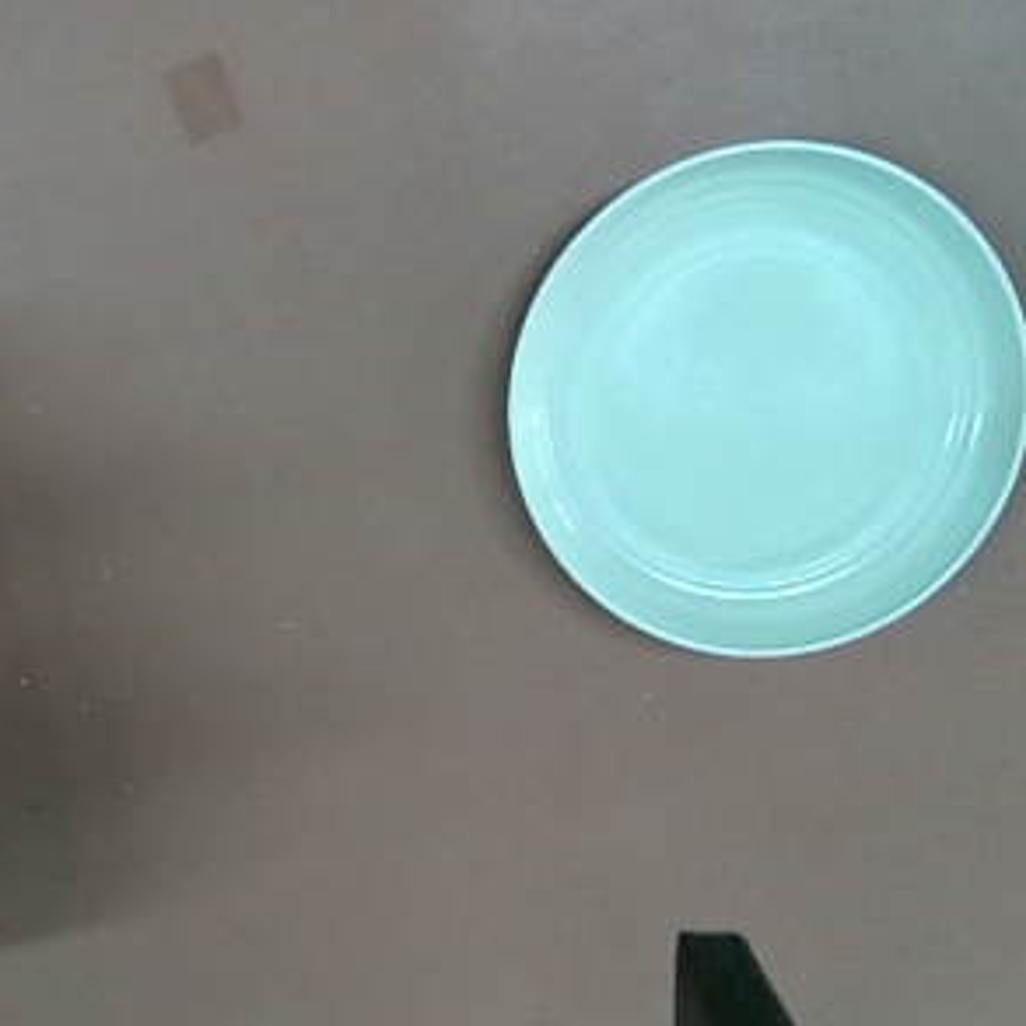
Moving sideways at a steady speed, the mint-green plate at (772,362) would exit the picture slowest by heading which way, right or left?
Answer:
left
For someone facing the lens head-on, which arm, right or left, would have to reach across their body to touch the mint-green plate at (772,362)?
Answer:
right
